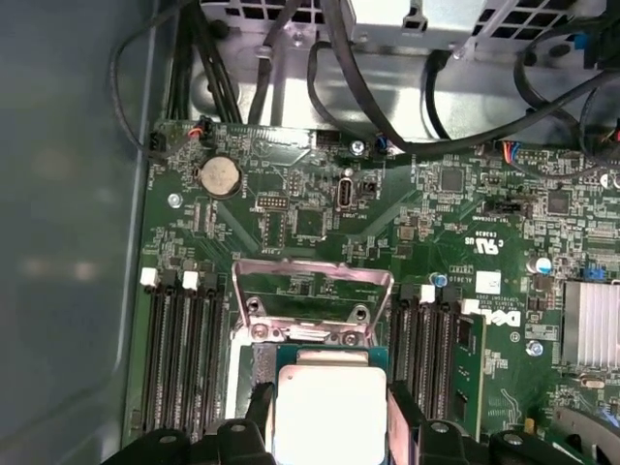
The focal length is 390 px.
**Question:** What distance is there between the metal plate located at (255, 303) and the surface at (435, 307) (mm)?
**Answer:** 93 millimetres.

**Question:** what's the real distance the surface at (592, 140) to the board located at (292, 214)
Use mm.
**Answer:** 169 millimetres.

**Question:** How far does the surface at (276, 174) lie from the point of view of this shot (mm)?
**Answer:** 206 millimetres.

**Question:** Looking at this photo, what's the depth of the metal plate located at (255, 303) (mm)?
**Answer:** 204 millimetres.

**Question:** Need depth of the board located at (292, 214) from the camera. Use mm.
**Answer:** 205 millimetres.

**Question:** Is the surface at (609, 198) out past 80 millimetres from the camera? Yes or no?
**Answer:** Yes.

**Question:** which is nearer, the surface at (435, 307) or the surface at (190, 109)
**Answer:** The surface at (435, 307).

